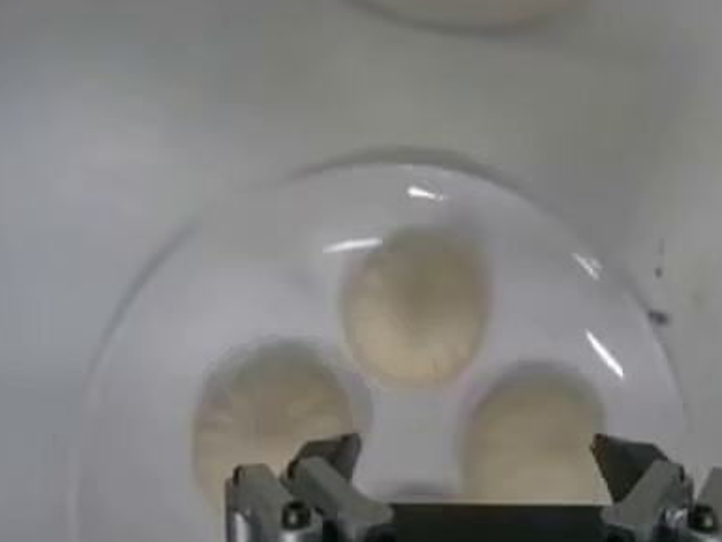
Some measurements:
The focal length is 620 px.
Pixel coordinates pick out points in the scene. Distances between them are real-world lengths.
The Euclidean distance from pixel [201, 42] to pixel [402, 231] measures 15.8 centimetres.
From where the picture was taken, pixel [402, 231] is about 34.3 centimetres away.
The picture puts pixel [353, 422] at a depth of 32.0 centimetres.
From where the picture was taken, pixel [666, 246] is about 35.7 centimetres away.
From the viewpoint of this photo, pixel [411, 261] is 34.0 centimetres away.
